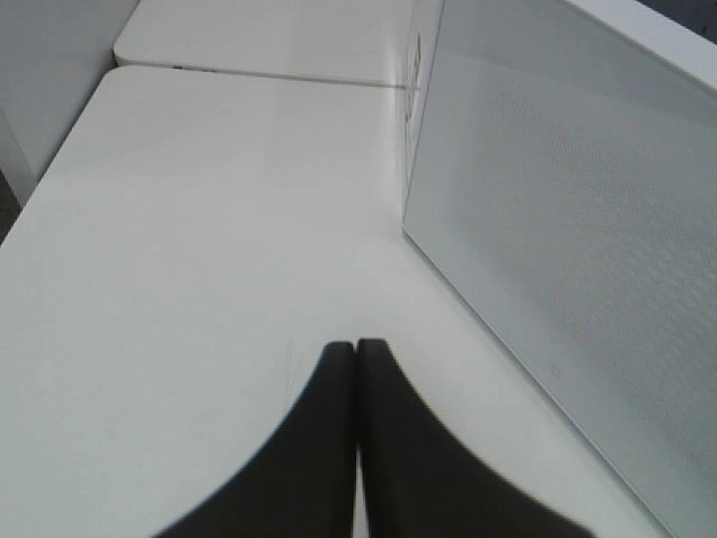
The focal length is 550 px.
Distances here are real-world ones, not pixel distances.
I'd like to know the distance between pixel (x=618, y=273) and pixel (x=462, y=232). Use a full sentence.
The distance of pixel (x=618, y=273) from pixel (x=462, y=232) is about 5 inches.
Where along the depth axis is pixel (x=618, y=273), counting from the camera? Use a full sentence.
Relative to the camera, pixel (x=618, y=273) sits at a depth of 12 inches.
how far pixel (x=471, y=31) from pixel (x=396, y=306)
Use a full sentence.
The distance from pixel (x=471, y=31) to pixel (x=396, y=306) is 9 inches.
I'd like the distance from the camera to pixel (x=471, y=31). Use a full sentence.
The distance from the camera to pixel (x=471, y=31) comes out to 13 inches.
